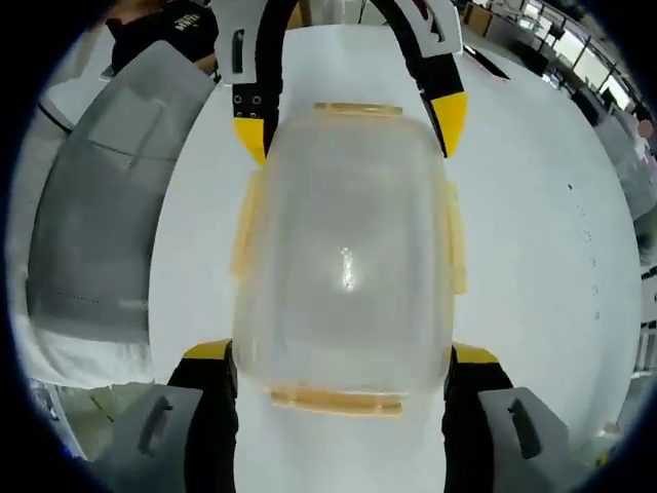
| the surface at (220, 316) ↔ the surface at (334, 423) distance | 136 mm. |
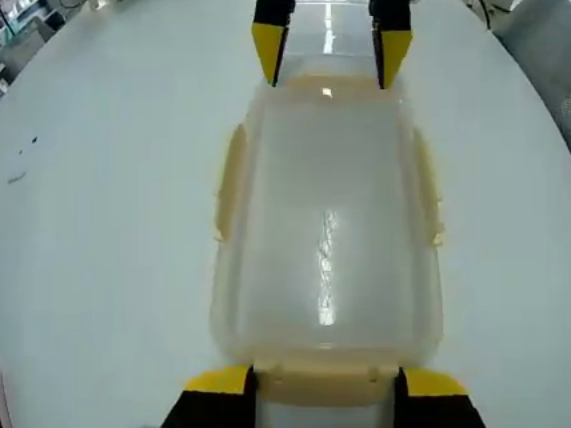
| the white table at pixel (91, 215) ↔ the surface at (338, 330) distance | 192 mm. |
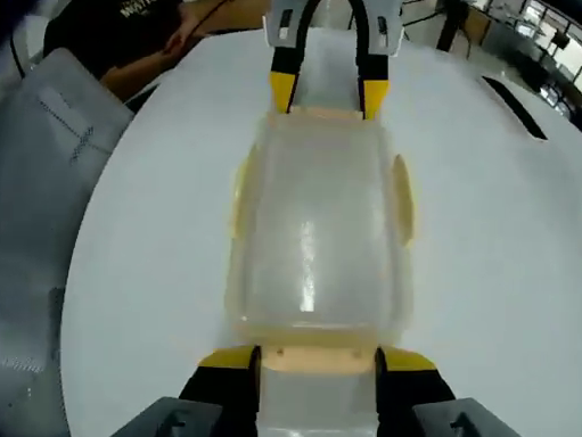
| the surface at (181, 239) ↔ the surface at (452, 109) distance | 311 mm. |
